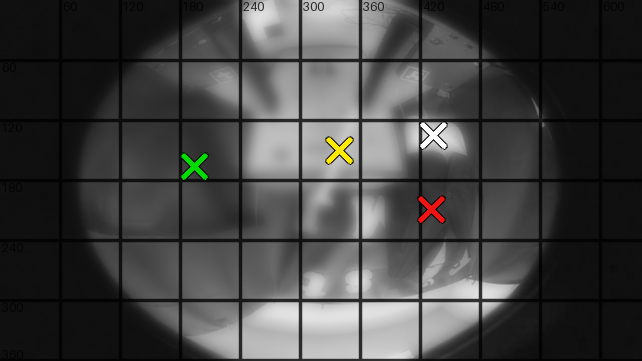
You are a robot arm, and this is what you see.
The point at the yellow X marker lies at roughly 407 mm from the camera.
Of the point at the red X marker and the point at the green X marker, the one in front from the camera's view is the point at the red X marker.
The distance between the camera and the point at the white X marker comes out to 494 mm.
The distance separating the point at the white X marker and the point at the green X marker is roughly 1052 mm.
